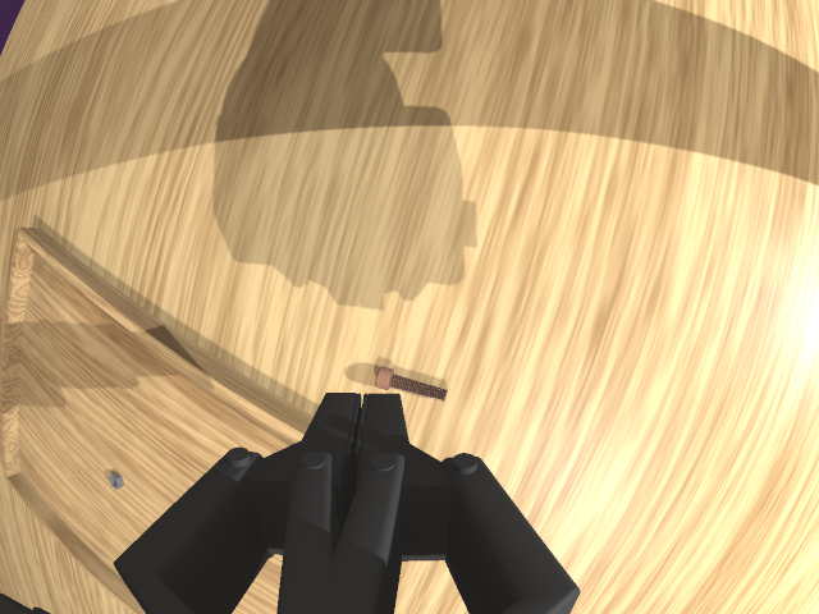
The forward offset of the bolt from the gripper's fingertips along the approach axis is 5.9 cm.
Measured against the claw, the nut lies left.
The bolt lies to the gripper's right.
The left/right gap between the gripper fingers and the tray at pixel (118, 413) measures 16.4 cm to the left.
